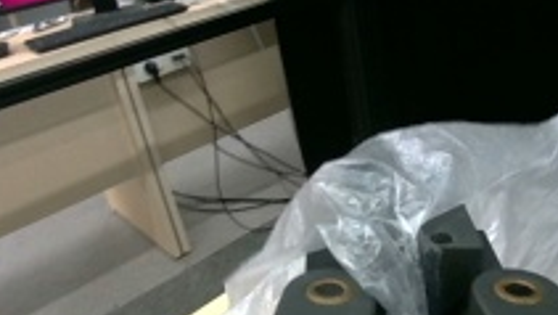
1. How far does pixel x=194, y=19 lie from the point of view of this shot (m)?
Estimated at 1.324 metres.
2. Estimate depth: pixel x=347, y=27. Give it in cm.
Its depth is about 148.0 centimetres.
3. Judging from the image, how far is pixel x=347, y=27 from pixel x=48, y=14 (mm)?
approx 1018 millimetres
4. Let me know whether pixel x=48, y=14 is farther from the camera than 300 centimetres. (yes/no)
no
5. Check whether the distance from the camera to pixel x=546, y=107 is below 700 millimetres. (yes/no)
no
